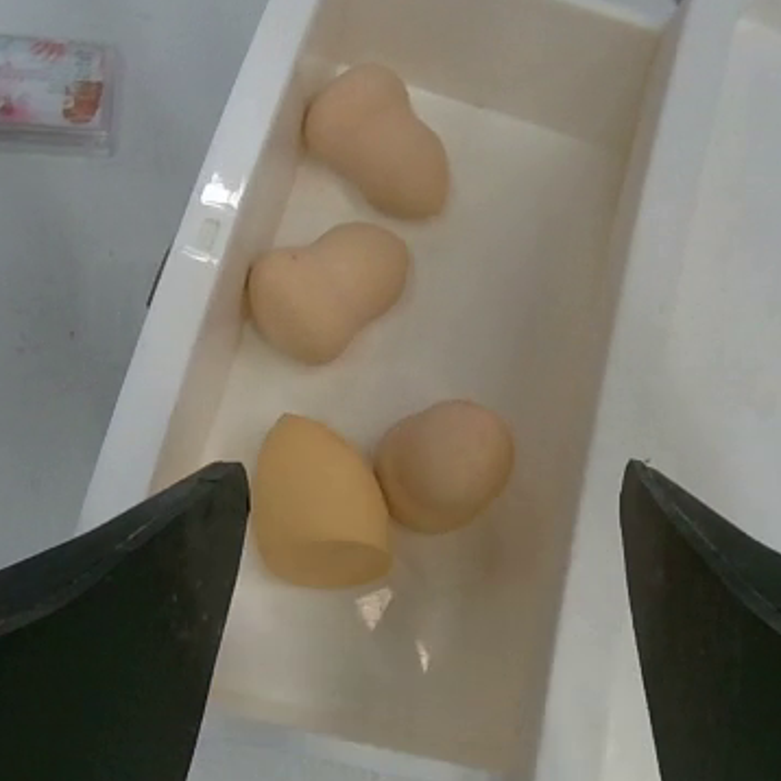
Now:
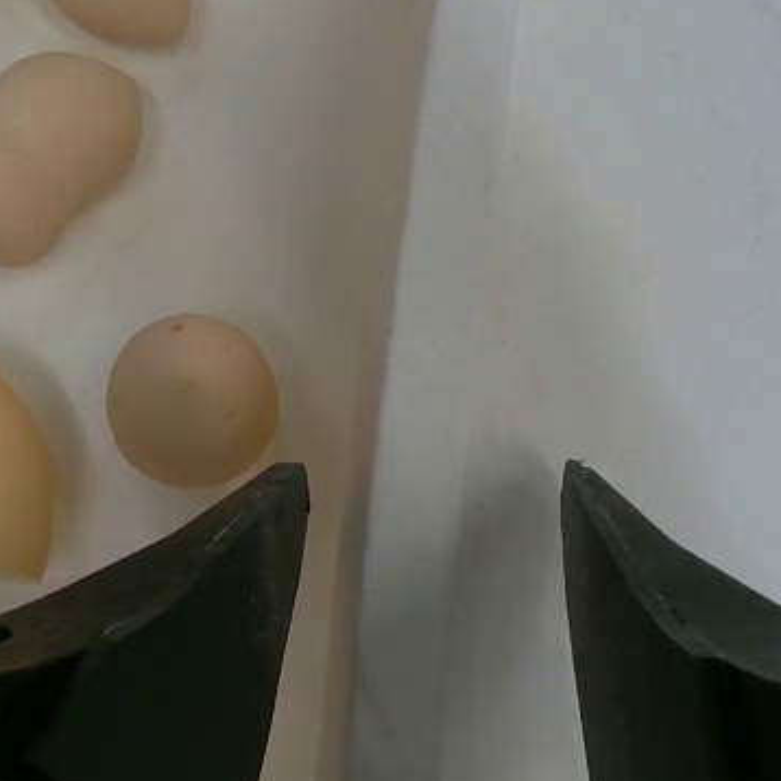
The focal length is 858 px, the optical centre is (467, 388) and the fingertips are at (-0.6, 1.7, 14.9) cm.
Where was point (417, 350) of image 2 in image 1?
[609, 444]
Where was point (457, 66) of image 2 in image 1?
[647, 256]
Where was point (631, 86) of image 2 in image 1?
[766, 275]
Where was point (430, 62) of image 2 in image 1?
[630, 253]
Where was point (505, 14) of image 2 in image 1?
[682, 223]
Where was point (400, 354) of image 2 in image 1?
[598, 444]
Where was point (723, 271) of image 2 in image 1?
out of view
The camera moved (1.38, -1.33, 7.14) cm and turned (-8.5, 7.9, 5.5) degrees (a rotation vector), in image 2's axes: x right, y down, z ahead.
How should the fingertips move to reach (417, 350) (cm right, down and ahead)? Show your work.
In image 1: (609, 444)
Lens distortion: small
Corrected for the turn = (609, 444) rotated by (8.5, -7.9, -5.5) degrees = (488, 308)
Disparity in x = 488 - 417 = 71 px
Pixels from centre = 488 - 467 = 21 px
Depth = (focal length * move right - pixels from centre * move ahead) / disparity = (858 * 1.38 - 21 * 7.14) / 71 = (1184.04 - 149.94) / 71 = 1034.1 / 71 = 14.6 cm
Right of the camera = (x - centre x) * depth / focal length = (417 - 467) * 14.6 / 858 = -0.9 cm
Down from the camera = (y - centre y) * depth / focal length = (350 - 388) * 14.6 / 858 = -0.6 cm
From the fingertips = (right, down, depth) - fingertips = (-0.9, -0.6, 14.6) - (-0.6, 1.7, 14.9) = (-0.3, -2.3, -0.3) cm
Between the fingers? no
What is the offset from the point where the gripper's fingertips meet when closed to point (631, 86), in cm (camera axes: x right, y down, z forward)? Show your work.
In image 1: (766, 275)
Lens distortion: small
Corrected for the turn = (766, 275) rotated by (8.5, -7.9, -5.5) degrees = (628, 126)
Disparity in y = 126 - 86 = 40 px
Pixels from centre = 126 - 388 = -262 px
Depth = (focal length * move down - pixels from centre * move ahead) / disparity = (858 * (-1.33) - (-262) * 7.14) / 40 = (-1141.14 - (-1870.68)) / 40 = 729.54 / 40 = 18.2 cm
Right of the camera = (x - centre x) * depth / focal length = (631 - 467) * 18.2 / 858 = 3.5 cm
Down from the camera = (y - centre y) * depth / focal length = (86 - 388) * 18.2 / 858 = -6.4 cm
From the fingertips = (right, down, depth) - fingertips = (3.5, -6.4, 18.2) - (-0.6, 1.7, 14.9) = (4.1, -8.1, 3.3) cm
Between the fingers? no
